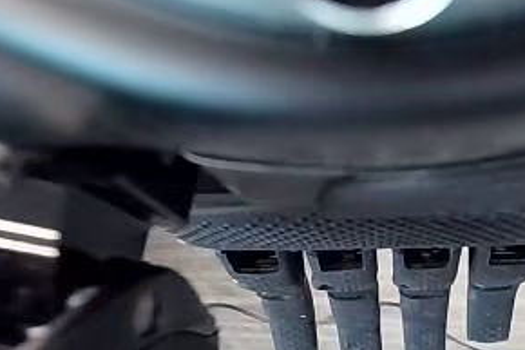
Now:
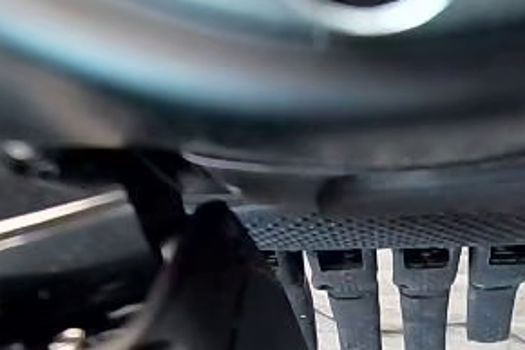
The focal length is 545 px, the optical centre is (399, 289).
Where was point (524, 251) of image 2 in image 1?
on the gripper
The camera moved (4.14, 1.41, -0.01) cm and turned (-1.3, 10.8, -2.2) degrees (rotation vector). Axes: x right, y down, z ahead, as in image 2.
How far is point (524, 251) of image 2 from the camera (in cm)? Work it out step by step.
Same point in image 1: it moves with the camera, so can't triangulate
Estimated depth ≈ 11.7 cm
